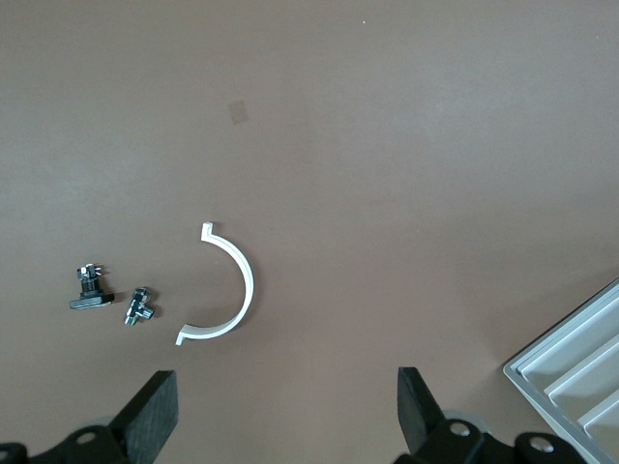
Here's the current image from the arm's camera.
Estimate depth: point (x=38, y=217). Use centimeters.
55.9 cm
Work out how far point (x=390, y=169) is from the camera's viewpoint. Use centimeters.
54.1 cm
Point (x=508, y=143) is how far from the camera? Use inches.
21.0 in
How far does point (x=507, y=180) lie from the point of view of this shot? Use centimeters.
54.0 cm
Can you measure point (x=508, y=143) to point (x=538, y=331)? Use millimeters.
288 mm
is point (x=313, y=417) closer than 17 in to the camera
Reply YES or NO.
NO
